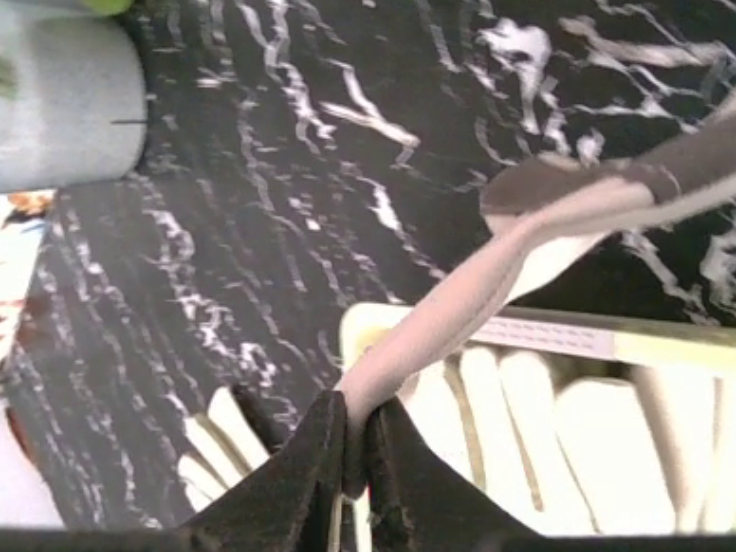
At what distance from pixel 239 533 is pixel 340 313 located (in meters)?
0.41

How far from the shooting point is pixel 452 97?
40.0cm

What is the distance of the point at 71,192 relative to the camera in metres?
0.76

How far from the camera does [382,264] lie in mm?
456

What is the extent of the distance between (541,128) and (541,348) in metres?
0.13

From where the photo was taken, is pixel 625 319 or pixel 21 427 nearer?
pixel 625 319

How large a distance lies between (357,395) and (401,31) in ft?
1.07

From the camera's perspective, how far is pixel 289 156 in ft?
1.66

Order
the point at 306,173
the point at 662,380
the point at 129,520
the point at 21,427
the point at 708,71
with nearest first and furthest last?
the point at 662,380 → the point at 708,71 → the point at 306,173 → the point at 129,520 → the point at 21,427

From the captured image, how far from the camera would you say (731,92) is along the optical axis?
0.30m

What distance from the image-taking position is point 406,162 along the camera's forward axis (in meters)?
0.43

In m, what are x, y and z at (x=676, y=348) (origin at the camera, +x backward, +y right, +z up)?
(-0.244, 0.102, -0.024)

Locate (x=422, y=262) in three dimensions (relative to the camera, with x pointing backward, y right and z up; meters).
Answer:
(-0.433, 0.031, 0.007)

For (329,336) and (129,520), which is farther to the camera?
(129,520)

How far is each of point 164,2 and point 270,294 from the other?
0.24m

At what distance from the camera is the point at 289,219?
0.52 meters

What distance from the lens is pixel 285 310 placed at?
0.53 m

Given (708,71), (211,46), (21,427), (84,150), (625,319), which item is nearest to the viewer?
(708,71)

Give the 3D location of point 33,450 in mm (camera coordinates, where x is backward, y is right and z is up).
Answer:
(-977, -444, -232)

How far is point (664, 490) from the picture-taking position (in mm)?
286

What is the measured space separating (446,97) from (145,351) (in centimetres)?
42.2

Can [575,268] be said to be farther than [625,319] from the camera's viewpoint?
Yes

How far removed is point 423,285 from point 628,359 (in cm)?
18.9
